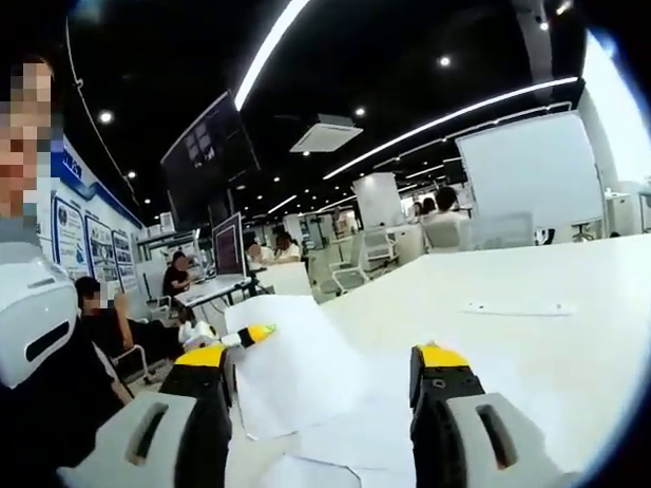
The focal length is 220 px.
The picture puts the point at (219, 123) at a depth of 67 cm.
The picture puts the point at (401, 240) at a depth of 356 cm.
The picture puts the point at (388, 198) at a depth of 528 cm.
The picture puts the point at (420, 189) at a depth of 537 cm.
